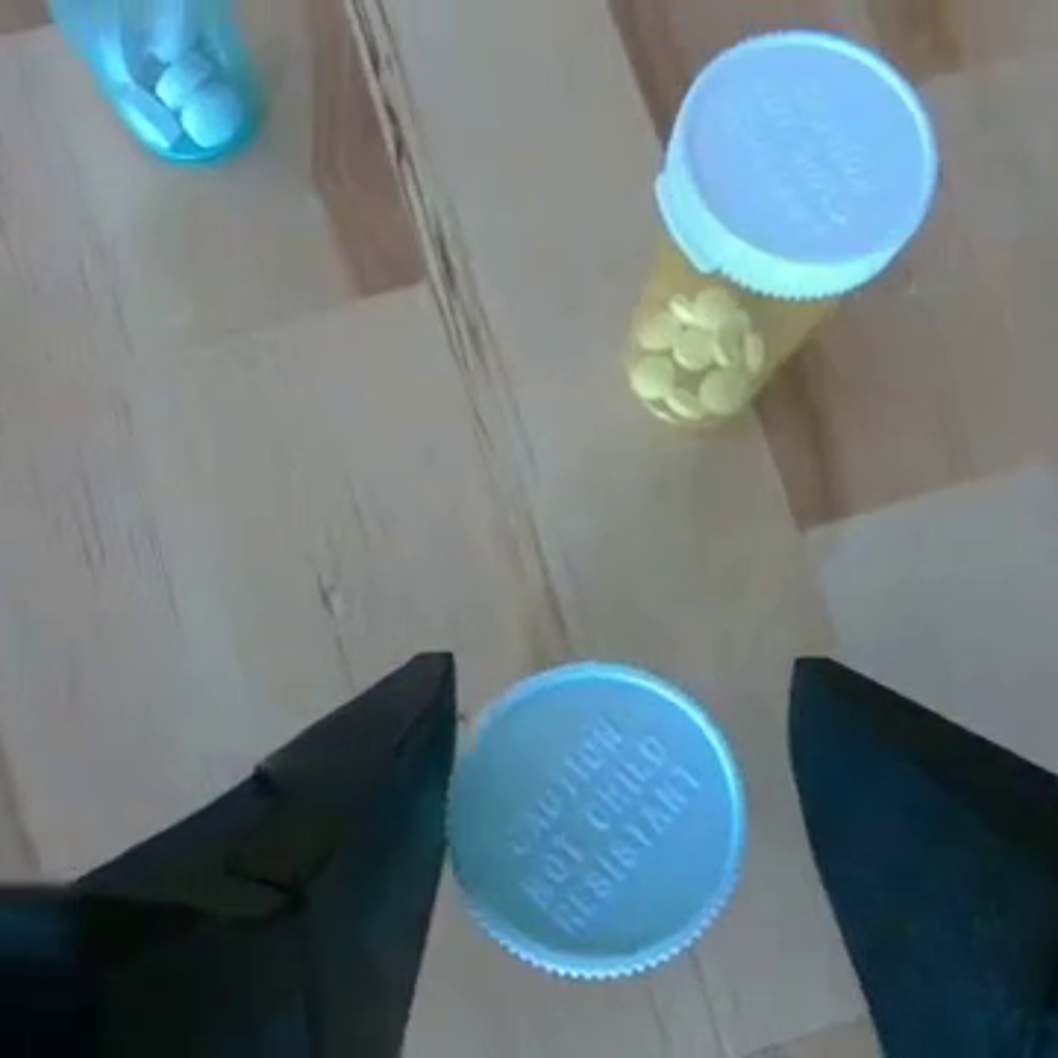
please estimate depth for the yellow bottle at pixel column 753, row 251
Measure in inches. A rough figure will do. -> Close to 4 inches.
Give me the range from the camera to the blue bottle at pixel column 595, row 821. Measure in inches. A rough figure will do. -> Estimated at 3 inches.
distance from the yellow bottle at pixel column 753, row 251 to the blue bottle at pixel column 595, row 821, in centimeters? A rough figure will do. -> That's roughly 6 centimeters.
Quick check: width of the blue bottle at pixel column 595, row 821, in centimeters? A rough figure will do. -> roughly 3 centimeters
